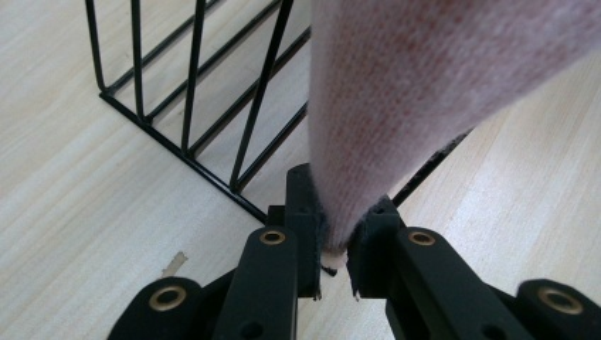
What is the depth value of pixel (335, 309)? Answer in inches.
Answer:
5.8 inches.
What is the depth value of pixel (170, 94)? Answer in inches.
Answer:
7.0 inches.
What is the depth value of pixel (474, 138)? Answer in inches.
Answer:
7.2 inches.
